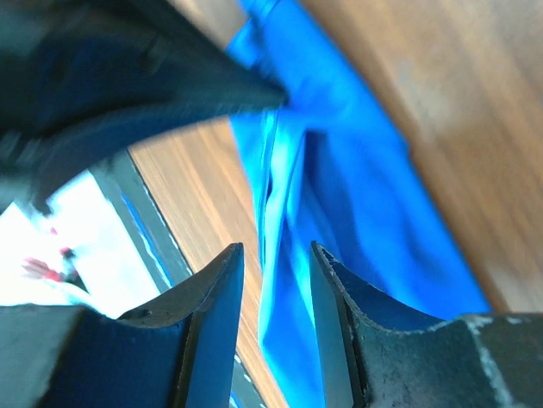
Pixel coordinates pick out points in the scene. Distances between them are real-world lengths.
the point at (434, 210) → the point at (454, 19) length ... 7.1 centimetres
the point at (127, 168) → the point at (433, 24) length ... 32.7 centimetres
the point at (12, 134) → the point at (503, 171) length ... 15.2 centimetres
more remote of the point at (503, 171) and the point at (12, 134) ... The point at (503, 171)
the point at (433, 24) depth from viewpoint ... 11.9 centimetres
